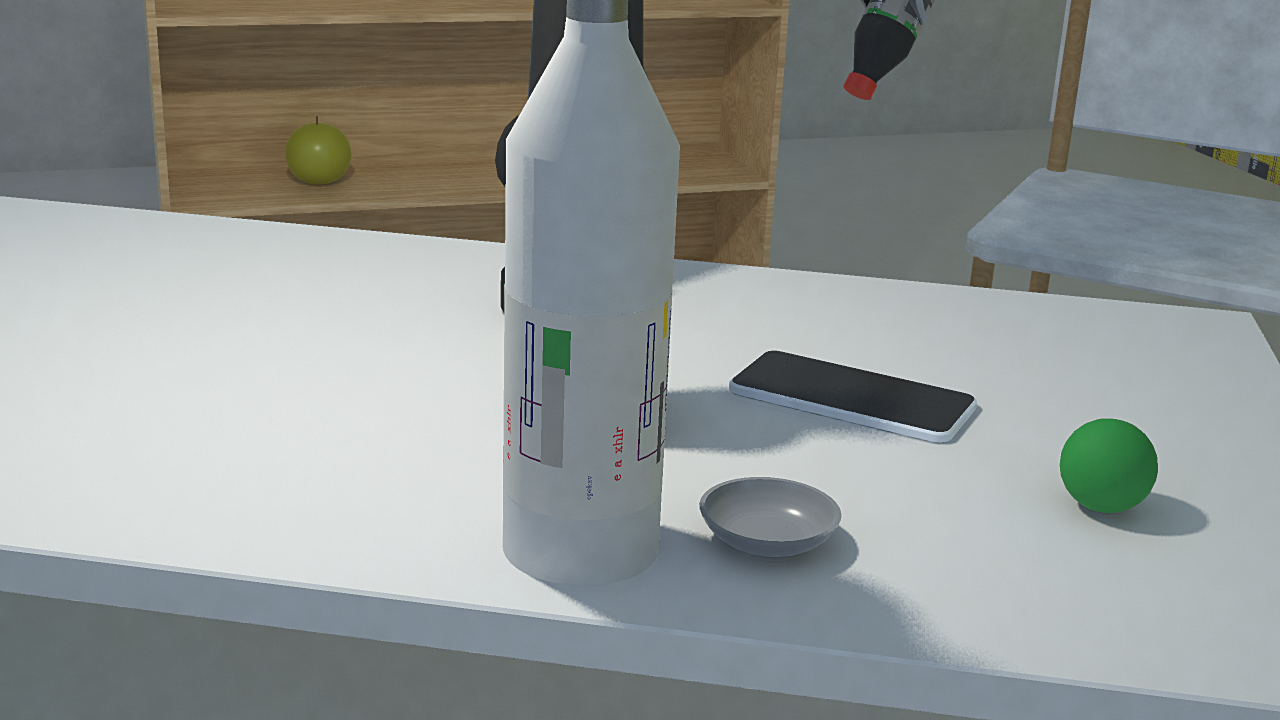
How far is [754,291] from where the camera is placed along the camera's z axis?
4.191 ft

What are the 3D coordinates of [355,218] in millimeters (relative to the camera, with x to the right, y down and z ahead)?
(-392, -195, 2138)

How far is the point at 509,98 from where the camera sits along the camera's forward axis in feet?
7.026

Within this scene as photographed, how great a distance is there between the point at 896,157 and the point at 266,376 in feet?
10.594

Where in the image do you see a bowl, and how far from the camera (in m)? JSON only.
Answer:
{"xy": [769, 515], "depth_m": 0.907}

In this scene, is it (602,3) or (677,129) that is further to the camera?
(677,129)

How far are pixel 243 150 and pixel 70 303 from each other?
0.903 meters

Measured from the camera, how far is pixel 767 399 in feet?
3.497

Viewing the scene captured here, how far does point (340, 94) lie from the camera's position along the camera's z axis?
2.067m

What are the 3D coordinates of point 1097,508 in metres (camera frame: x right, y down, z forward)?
(0.272, 0.088, 0.923)

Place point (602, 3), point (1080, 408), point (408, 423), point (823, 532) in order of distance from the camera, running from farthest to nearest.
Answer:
point (1080, 408) > point (408, 423) > point (823, 532) > point (602, 3)

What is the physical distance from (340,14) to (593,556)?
46.81 inches

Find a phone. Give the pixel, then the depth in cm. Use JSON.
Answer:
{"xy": [855, 396], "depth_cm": 106.4}

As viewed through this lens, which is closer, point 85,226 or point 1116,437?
point 1116,437

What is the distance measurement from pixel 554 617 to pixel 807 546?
0.148 metres

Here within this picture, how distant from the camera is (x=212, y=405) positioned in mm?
1027

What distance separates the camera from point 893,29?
1.484m

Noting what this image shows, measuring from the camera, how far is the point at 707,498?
891 mm

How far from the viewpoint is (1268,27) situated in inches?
82.07
